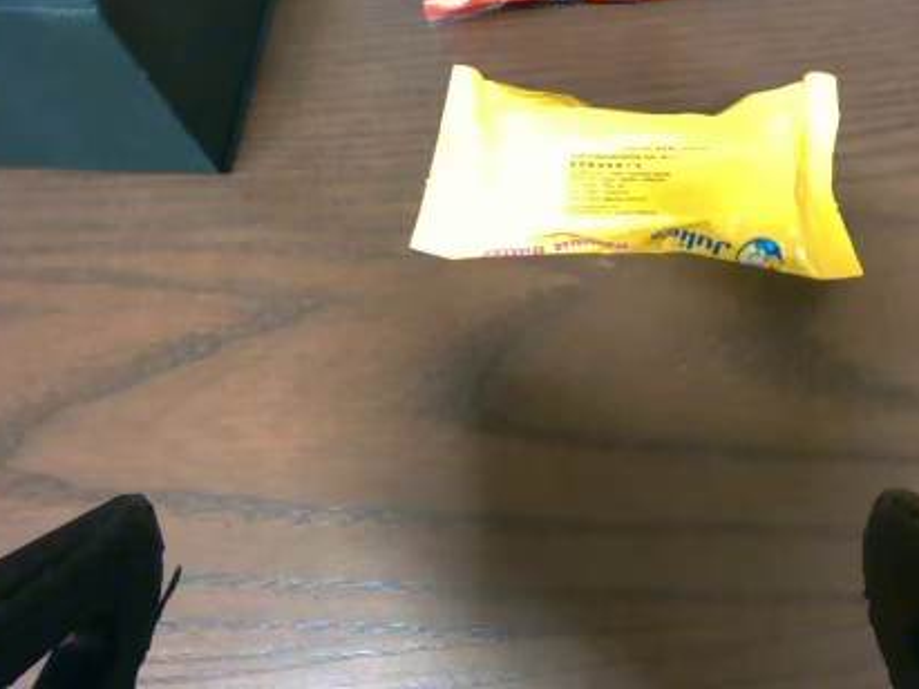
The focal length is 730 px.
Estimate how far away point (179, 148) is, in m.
0.23
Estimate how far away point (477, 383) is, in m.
0.21
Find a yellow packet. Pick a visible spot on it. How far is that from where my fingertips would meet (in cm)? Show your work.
Where the fingertips would meet: at (499, 550), depth ≈ 9.5 cm
Yellow packet: at (631, 177), depth ≈ 20.9 cm
Forward = object depth - fingertip depth = 20.9 - 9.5 = 11.4 cm
Right of the fingertips ≈ 3.8 cm
Down from the fingertips ≈ -6.5 cm
Distance = sqrt(forward^2 + right^2 + down^2) = sqrt(11.4^2 + 3.8^2 + (-6.5)^2) = 13.7 cm
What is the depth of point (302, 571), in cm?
19.5
